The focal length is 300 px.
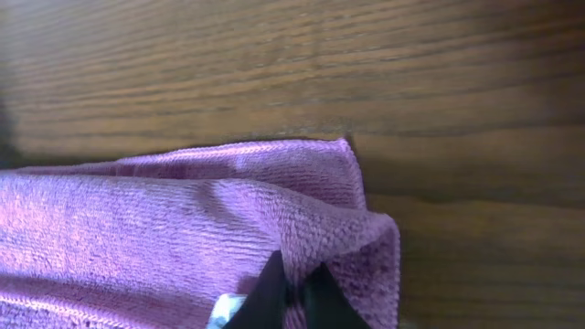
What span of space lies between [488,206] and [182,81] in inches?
6.34

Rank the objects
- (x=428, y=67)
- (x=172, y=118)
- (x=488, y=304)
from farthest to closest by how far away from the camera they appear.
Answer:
(x=172, y=118) → (x=428, y=67) → (x=488, y=304)

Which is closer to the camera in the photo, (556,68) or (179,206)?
(556,68)

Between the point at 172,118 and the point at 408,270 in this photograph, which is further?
the point at 172,118

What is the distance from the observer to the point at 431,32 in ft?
0.41

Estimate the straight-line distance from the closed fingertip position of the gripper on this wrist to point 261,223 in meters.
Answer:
0.03

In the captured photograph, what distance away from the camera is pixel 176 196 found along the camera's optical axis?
5.55 inches

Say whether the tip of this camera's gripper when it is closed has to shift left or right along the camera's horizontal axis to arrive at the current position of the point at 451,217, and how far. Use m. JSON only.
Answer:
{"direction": "right", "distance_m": 0.060}

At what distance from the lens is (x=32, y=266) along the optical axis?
0.17 m

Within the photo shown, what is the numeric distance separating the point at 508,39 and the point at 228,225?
0.14 m

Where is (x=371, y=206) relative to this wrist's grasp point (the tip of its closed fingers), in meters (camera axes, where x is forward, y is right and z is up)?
(0.025, 0.033, 0.017)

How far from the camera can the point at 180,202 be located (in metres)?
0.14

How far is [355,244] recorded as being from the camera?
0.09 m

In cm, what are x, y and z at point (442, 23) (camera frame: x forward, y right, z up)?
(12.6, 6.5, 6.0)

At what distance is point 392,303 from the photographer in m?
0.10

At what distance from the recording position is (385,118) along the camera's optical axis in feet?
0.41

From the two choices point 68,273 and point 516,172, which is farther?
point 68,273

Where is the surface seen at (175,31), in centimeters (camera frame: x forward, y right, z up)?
(18.2, -7.1, 8.1)

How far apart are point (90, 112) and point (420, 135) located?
0.654 ft

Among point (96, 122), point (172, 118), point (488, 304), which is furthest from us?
point (96, 122)

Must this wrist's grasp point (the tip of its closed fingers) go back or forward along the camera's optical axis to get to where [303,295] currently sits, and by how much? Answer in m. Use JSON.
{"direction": "back", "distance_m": 0.028}

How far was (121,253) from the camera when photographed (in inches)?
5.91

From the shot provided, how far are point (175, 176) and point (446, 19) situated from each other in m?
0.15

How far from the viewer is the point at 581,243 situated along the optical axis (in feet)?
0.31

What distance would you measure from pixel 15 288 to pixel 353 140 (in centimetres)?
20.8

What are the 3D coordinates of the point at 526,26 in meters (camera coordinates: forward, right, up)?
(0.114, 0.092, 0.053)

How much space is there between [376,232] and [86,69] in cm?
22.0
